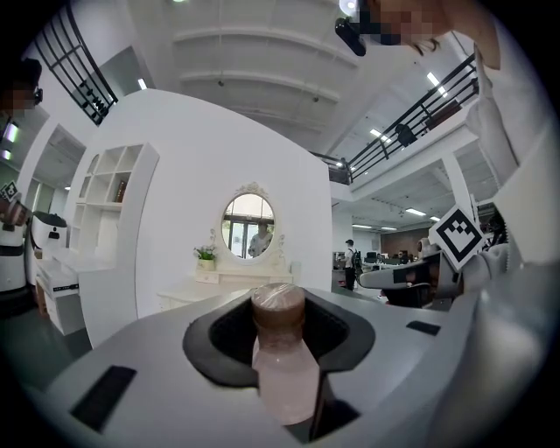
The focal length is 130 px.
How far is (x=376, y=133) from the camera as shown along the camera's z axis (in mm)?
3980

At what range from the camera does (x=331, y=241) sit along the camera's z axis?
1.270 metres

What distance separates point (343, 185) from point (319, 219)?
2616 mm

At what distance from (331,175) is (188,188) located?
3357mm

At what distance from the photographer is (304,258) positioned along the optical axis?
1.152 meters

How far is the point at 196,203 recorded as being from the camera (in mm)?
1022

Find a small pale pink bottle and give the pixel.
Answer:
(283, 367)

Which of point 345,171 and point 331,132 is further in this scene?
point 331,132

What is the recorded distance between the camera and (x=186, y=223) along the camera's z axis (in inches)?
38.44

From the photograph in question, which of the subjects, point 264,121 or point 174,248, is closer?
point 174,248

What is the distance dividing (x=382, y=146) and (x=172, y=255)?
4237mm

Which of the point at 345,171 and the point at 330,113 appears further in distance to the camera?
the point at 330,113

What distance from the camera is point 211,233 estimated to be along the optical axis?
1002mm

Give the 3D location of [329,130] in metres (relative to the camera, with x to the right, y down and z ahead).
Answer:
(1.963, -3.688, 4.387)

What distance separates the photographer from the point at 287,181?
125.1 centimetres

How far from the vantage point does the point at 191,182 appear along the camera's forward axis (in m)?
1.047

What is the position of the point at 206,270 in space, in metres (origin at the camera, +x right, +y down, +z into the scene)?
(-0.514, 0.327, 0.829)

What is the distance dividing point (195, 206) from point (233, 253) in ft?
1.687
